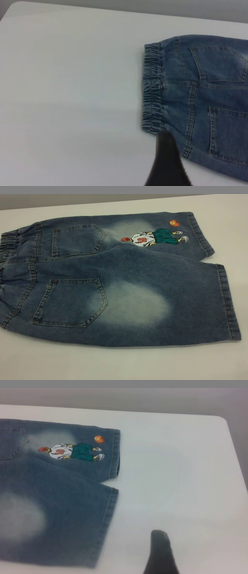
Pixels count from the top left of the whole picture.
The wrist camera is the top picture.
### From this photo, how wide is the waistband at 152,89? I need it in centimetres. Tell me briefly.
Around 4.3 cm, I'd say.

